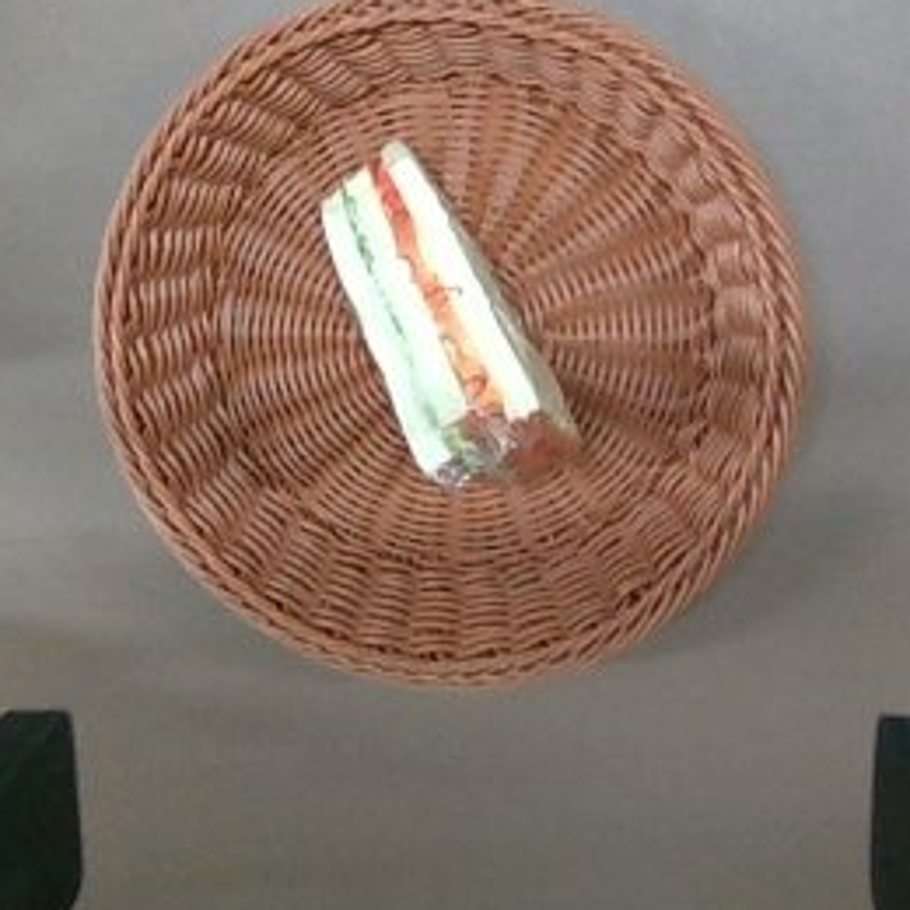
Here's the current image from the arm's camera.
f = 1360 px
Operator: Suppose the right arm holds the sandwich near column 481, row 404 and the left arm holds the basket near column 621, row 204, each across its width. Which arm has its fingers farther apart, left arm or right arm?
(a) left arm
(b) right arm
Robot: (a)
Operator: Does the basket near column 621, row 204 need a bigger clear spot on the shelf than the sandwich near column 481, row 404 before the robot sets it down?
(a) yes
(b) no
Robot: (a)
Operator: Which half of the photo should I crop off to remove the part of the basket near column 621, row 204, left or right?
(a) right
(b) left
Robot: (a)
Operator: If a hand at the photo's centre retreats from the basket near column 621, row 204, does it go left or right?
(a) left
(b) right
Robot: (a)
